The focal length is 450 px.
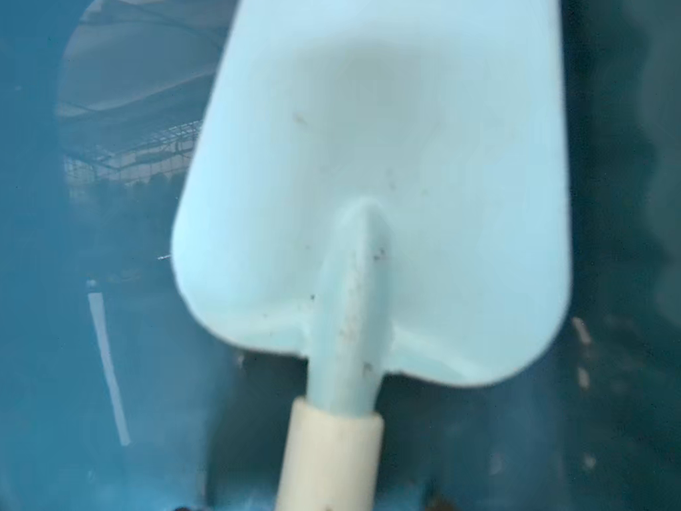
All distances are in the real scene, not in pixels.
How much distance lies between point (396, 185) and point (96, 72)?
0.223 feet

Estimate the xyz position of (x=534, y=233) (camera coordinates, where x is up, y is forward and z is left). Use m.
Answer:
(0.003, 0.086, -0.035)

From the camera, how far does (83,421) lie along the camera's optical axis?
99mm

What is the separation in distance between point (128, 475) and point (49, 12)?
0.321ft

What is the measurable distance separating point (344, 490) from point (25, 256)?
84 millimetres

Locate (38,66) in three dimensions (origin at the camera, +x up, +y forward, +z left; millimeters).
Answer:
(38, 93, 66)

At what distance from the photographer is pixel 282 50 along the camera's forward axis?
8.4 centimetres

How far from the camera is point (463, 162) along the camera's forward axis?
0.086 metres

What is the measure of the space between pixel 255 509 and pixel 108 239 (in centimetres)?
6.7

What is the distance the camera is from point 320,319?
8.4 centimetres

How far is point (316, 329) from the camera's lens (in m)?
0.083

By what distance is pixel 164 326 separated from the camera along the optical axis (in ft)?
0.322

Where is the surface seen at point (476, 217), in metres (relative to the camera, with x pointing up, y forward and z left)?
(0.006, 0.087, -0.025)

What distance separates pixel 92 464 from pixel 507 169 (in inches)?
4.31

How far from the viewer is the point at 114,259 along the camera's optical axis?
9.7 centimetres

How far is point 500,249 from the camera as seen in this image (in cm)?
8.6

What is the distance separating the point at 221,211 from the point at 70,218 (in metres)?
0.039

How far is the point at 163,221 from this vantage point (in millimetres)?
96
